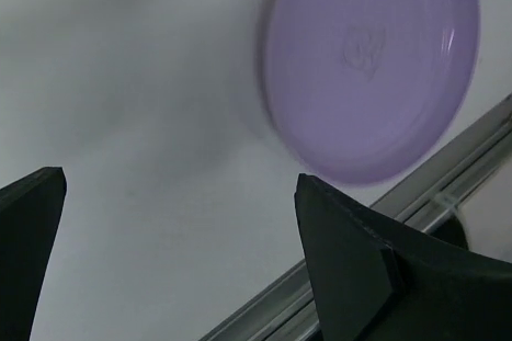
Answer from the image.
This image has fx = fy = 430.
> How much reach is still needed along the approach axis to get level with the lilac plate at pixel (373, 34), in metres? Answer in a sentence.
Measured along the approach axis, the fingertips are short of the lilac plate by 0.182 m.
> gripper has to go right for the lilac plate? Return a boolean.
true
